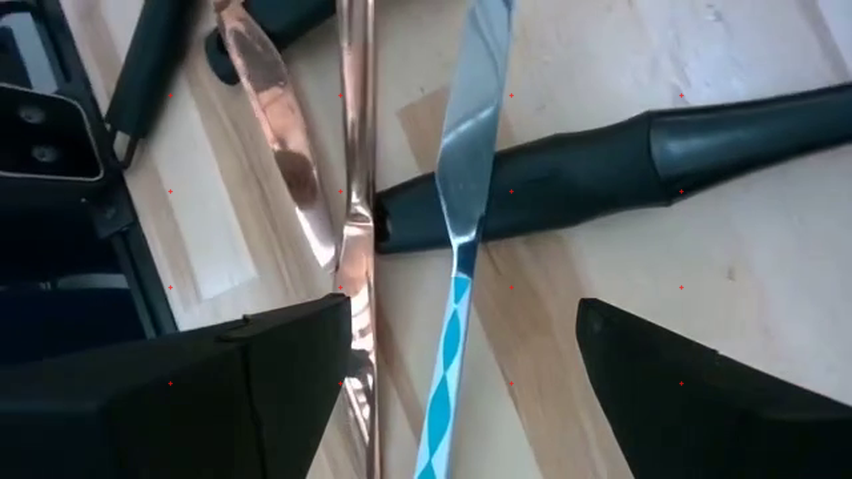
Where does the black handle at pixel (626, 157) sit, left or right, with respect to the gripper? right
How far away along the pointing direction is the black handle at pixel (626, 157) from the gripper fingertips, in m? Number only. 0.031
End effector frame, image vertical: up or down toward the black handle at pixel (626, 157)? up
